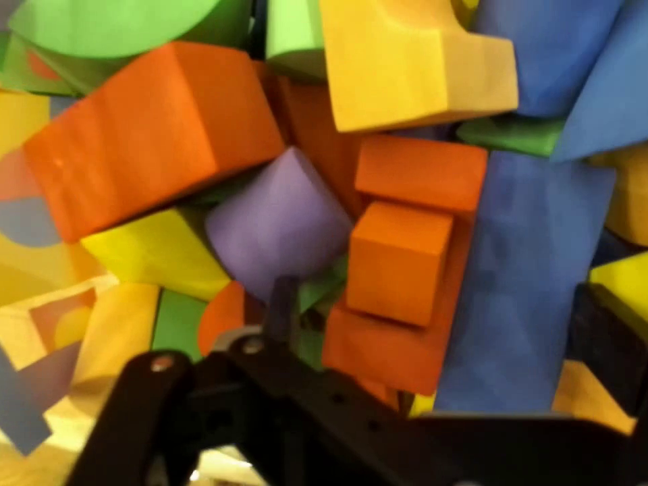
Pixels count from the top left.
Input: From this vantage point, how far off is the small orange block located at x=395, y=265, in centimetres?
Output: 13.9 centimetres
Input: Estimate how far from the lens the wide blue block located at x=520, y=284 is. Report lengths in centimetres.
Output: 15.2 centimetres
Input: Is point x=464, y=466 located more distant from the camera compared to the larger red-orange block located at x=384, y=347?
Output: no
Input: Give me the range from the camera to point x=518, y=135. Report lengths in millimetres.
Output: 149 millimetres
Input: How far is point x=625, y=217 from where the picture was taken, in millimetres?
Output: 155 millimetres
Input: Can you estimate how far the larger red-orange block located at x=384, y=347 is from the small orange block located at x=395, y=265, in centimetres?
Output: 2.8 centimetres
